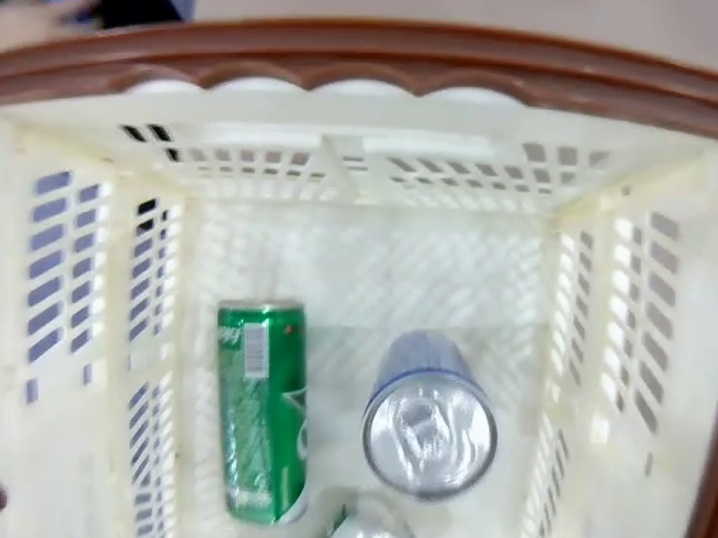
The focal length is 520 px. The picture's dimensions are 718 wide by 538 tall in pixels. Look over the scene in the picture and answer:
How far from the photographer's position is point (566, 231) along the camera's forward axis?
254 mm

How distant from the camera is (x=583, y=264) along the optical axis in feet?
0.747

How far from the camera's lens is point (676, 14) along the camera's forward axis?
0.812 feet

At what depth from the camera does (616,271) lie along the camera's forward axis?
19.1 centimetres

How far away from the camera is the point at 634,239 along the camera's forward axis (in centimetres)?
17.5

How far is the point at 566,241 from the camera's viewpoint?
253mm

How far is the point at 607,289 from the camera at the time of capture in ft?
0.654

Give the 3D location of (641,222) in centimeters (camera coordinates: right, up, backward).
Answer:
(10.4, 1.7, -17.0)

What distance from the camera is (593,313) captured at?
212mm

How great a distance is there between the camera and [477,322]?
11.18 inches
